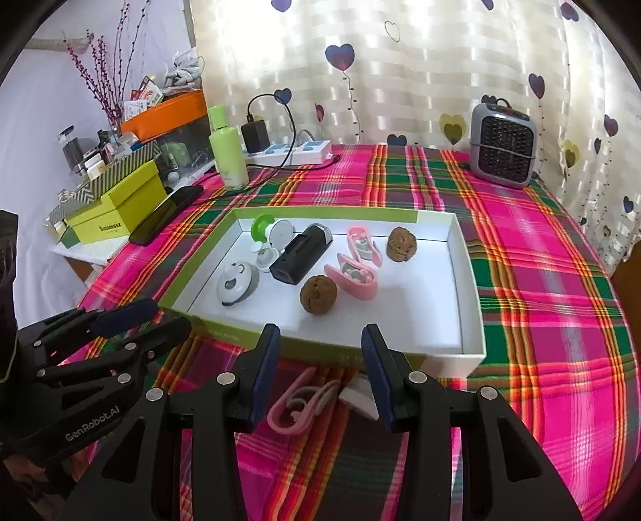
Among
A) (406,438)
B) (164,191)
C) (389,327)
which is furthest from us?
(164,191)

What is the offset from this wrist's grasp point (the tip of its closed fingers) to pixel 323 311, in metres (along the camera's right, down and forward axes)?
(0.002, -0.005, 0.052)

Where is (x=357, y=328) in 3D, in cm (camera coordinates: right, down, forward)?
(2.8, 4.4, 17.6)

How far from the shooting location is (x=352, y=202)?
11.89 inches

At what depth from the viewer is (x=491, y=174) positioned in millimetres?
301

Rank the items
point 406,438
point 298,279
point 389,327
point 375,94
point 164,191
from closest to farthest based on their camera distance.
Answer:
point 406,438 → point 389,327 → point 298,279 → point 375,94 → point 164,191

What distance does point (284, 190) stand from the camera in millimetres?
352

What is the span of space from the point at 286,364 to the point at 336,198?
0.226m

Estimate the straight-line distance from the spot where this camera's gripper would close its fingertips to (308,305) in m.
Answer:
0.051

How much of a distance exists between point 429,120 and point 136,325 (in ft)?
1.996

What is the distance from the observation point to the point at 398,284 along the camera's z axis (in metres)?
0.199

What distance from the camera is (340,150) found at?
0.468 metres

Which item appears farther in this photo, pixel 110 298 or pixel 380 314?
pixel 110 298

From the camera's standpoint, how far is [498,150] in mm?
271

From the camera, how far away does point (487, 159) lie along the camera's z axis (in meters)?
0.290

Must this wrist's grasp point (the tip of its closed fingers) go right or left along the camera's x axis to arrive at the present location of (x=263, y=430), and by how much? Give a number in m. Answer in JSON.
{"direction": "left", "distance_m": 0.037}

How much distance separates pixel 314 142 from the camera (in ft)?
1.475

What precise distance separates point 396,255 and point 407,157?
29.7cm

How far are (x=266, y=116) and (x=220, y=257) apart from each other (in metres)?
0.467

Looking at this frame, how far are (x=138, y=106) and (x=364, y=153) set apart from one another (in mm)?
565

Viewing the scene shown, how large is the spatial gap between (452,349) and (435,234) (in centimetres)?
12.0

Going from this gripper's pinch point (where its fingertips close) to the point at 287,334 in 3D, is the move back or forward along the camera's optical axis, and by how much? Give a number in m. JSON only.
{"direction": "forward", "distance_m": 0.052}

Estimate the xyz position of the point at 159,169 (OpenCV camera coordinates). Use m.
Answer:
(-0.430, -0.269, 0.525)

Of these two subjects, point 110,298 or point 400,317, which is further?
point 110,298

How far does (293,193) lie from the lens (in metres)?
0.344

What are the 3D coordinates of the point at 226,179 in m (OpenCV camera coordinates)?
(-0.156, -0.152, 0.379)

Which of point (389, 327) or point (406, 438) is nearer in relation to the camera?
point (406, 438)
